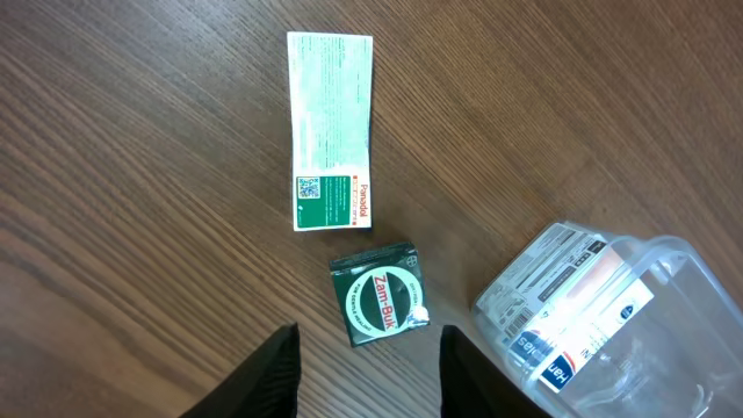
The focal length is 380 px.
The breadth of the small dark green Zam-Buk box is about 6.0 cm.
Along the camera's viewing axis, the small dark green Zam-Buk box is 26.0 cm out.
